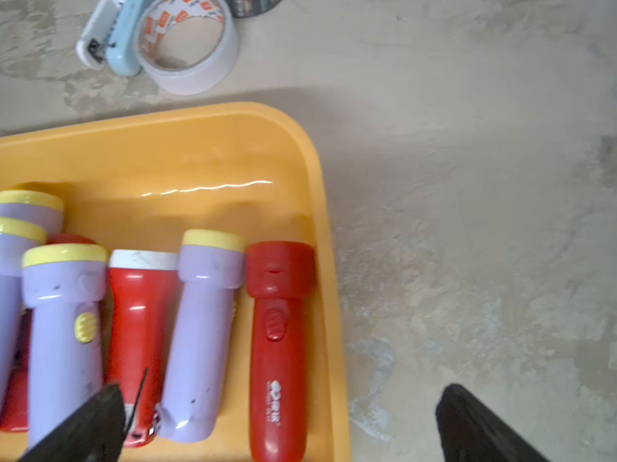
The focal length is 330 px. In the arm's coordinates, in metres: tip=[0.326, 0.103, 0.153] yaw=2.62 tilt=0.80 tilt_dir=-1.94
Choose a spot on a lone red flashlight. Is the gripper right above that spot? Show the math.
Lone red flashlight: at (279, 352)
Where the gripper would land: (313, 372)
Offset right in the picture ≈ -0.020 m
Offset up in the picture ≈ 0.012 m
Picture right, in the arm's axes = (cos(yaw), sin(yaw)) = (cos(2.62), sin(2.62)) = (-0.867, 0.498)
Picture up, in the arm's axes = (-sin(yaw), cos(yaw)) = (-0.498, -0.867)
Move = offset right × picture right + offset up × picture up = -0.020 × (-0.867, 0.498) + 0.012 × (-0.498, -0.867) = (0.011, -0.020) m
Target = tip + move = (0.326, 0.103) + (0.011, -0.020) = (0.337, 0.083) m
Length of the move = √(0.011² + (-0.020)²) = 0.023 m
Lined up (within 0.02 m)? 0.023 ≥ 0.02, so no
